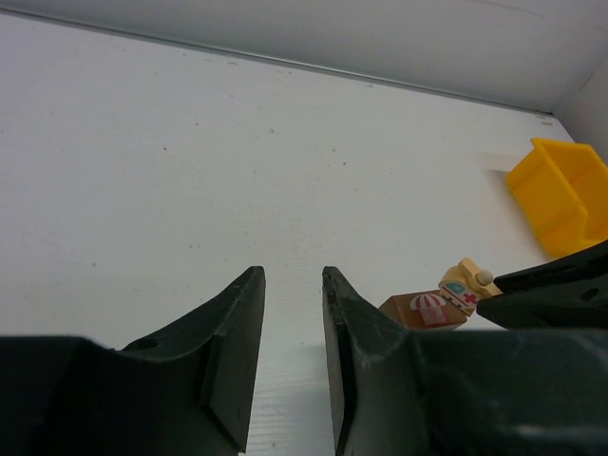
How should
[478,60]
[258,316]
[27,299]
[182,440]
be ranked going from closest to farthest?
[182,440]
[258,316]
[27,299]
[478,60]

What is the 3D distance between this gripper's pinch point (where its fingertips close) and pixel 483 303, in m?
0.145

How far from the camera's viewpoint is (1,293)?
0.958 feet

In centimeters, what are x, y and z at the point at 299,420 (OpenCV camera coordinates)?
(-0.5, 15.4, 30.3)

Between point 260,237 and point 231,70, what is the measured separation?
11.48 inches

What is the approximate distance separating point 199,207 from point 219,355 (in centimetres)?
33.4

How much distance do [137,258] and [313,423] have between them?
212 millimetres

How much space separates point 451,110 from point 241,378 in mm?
679

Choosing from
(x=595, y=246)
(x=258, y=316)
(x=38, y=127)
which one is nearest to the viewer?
(x=258, y=316)

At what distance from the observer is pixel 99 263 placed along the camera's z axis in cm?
32.8

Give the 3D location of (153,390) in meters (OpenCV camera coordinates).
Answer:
(-0.021, 0.022, 0.051)

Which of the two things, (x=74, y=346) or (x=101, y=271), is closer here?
(x=74, y=346)

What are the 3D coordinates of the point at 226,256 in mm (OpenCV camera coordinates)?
(-79, 24, 368)

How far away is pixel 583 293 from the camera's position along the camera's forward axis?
17.3 centimetres

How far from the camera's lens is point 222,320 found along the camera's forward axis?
89 millimetres

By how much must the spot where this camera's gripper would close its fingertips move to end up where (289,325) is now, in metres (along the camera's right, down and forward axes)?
(-0.010, 0.070, 0.197)

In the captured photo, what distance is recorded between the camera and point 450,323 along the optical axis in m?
0.276

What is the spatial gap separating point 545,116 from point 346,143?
0.520 m

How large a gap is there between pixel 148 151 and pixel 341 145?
24.9 centimetres

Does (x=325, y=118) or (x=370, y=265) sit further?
(x=325, y=118)

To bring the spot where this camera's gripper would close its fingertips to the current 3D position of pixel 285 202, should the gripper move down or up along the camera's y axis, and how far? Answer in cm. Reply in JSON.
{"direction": "up", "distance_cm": 5.1}

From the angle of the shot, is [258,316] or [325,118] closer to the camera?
[258,316]

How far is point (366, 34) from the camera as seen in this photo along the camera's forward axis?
593mm

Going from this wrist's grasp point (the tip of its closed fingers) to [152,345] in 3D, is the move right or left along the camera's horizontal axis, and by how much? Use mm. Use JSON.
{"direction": "left", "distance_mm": 24}

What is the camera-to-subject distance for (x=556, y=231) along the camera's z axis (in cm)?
50.4

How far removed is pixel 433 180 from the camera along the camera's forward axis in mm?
532

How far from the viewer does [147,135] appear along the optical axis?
42.6 centimetres
